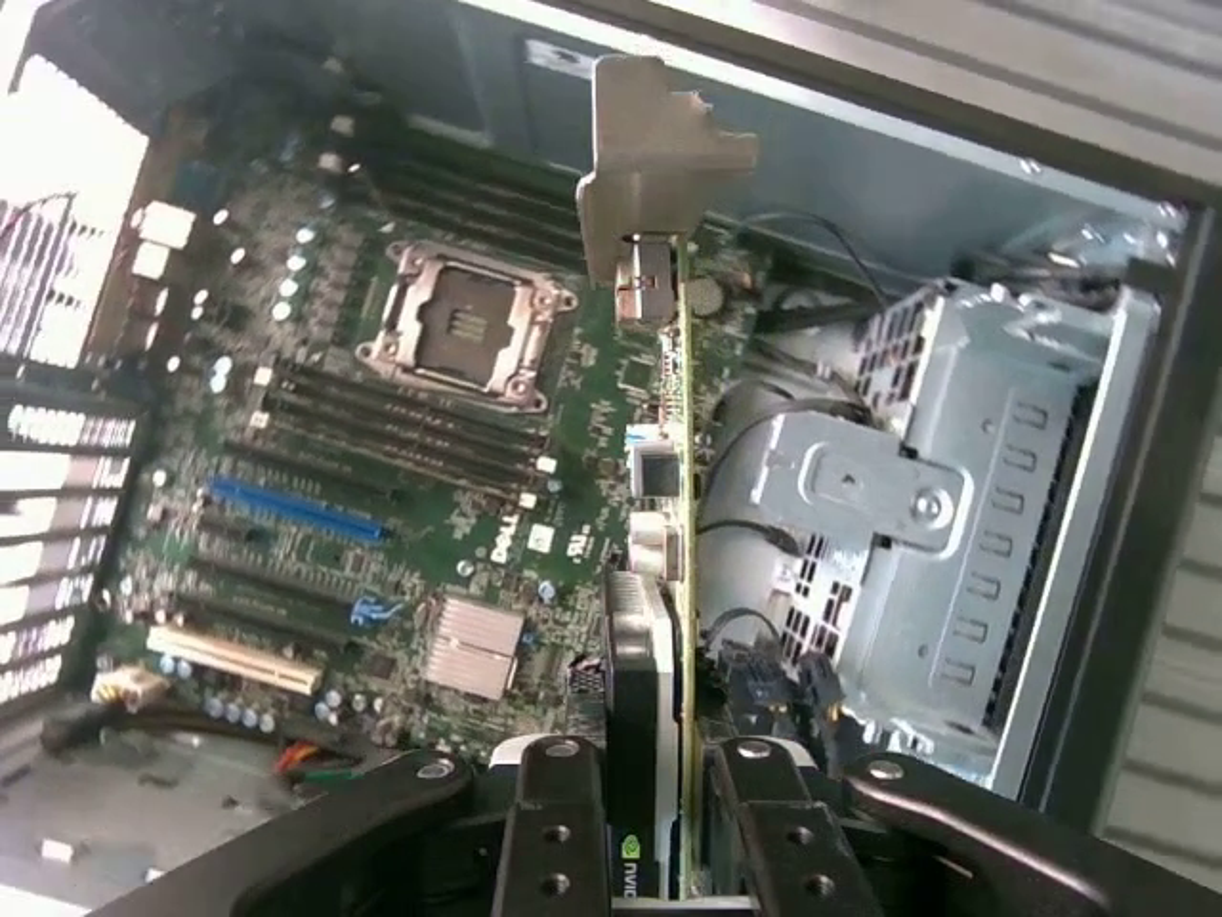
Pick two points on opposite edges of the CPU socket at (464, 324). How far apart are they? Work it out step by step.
Physical size ≈ 8.3 cm
Edges: (388, 303), (542, 347)
Apparent size = √((542 − 388)² + (347 − 303)²) = 160 px
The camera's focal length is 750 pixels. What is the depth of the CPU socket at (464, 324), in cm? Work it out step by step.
Depth = focal length × physical size ÷ apparent size = 750 × 8.3 ÷ 160 = 38.9 cm
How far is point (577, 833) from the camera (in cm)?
8.4
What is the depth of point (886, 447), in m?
0.32
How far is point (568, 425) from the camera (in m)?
0.39
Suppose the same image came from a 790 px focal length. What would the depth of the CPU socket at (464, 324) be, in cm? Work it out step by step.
Depth = focal length × physical size ÷ apparent size = 790 × 8.3 ÷ 160 = 41.0 cm
